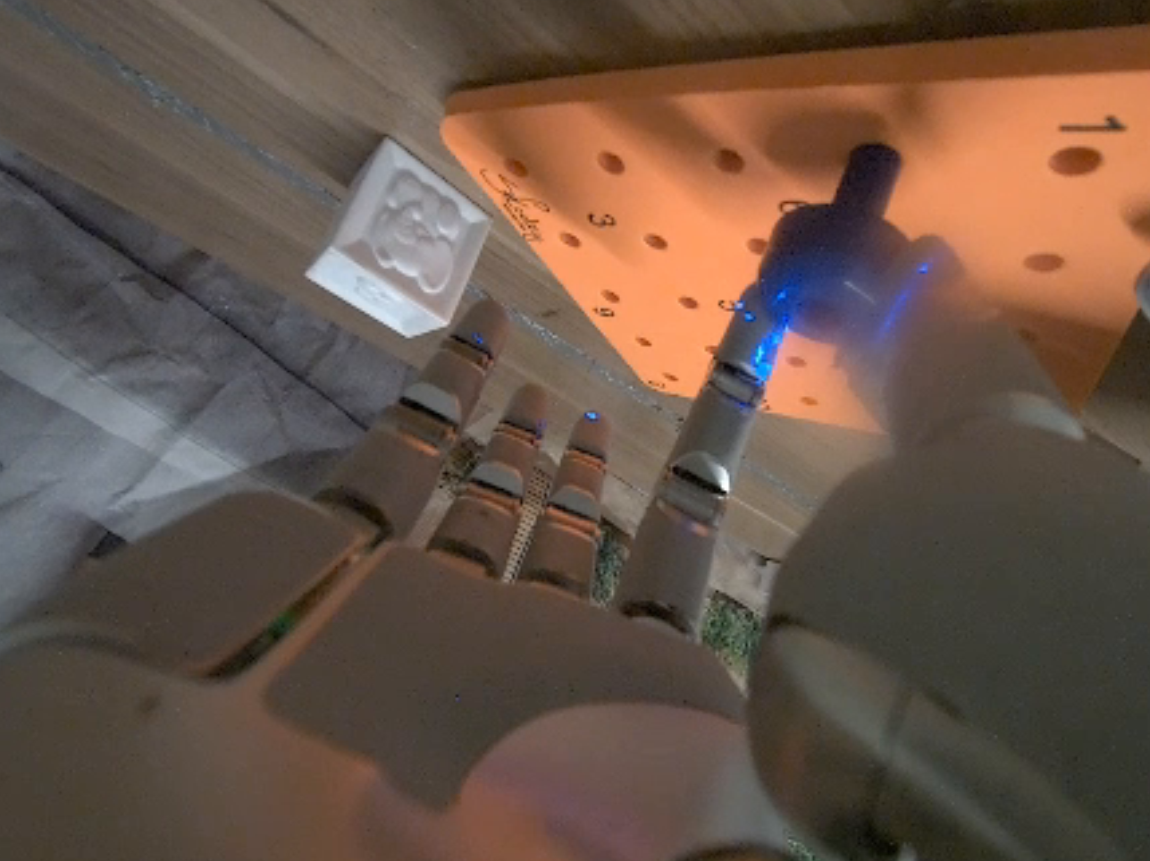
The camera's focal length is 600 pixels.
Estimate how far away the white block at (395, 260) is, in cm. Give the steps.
True size ≈ 6.2 cm
Edges: (365, 309), (444, 182)
Apparent size = sqrt((444 - 365)^2 + (309 - 182)^2) = 150 px
Depth = focal length * true size / apparent size = 600 * 6.2 / 150 = 24.8 cm
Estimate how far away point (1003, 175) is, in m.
0.134
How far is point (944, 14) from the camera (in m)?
0.123
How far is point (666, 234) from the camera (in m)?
0.202
